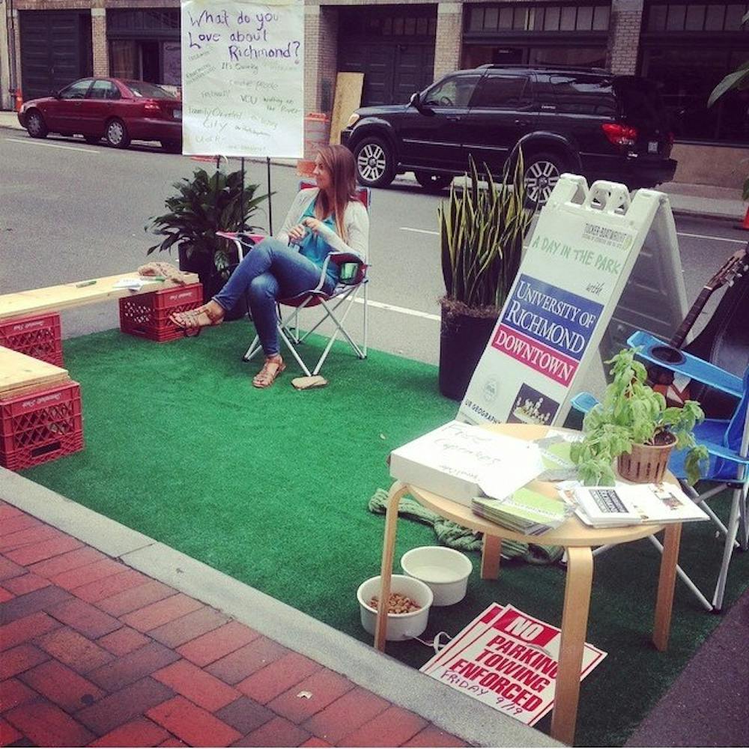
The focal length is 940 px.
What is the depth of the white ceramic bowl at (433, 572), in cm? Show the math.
Opposite edges: (400, 566), (472, 566)
Physical size ≈ 26.1 cm
Size in pixels = 472 − 400 = 72 px
Depth = focal length × physical size / size in pixels = 940 × 26.1 / 72 = 340.8 cm
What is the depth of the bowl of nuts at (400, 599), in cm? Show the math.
Opposite edges: (356, 598), (433, 598)
Physical size ≈ 25.7 cm
Size in pixels = 433 − 356 = 77 px
Depth = focal length × physical size / size in pixels = 940 × 25.7 / 77 = 313.7 cm
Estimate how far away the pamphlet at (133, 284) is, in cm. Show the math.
Opposite edges: (114, 284), (157, 284)
Physical size ≈ 28.0 cm
Size in pixels = 157 − 114 = 43 px
Depth = focal length × physical size / size in pixels = 940 × 28.0 / 43 = 612.1 cm
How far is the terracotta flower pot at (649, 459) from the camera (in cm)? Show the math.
Opposite edges: (617, 459), (669, 459)
Physical size ≈ 15.9 cm
Size in pixels = 669 − 617 = 52 px
Depth = focal length × physical size / size in pixels = 940 × 15.9 / 52 = 287.4 cm
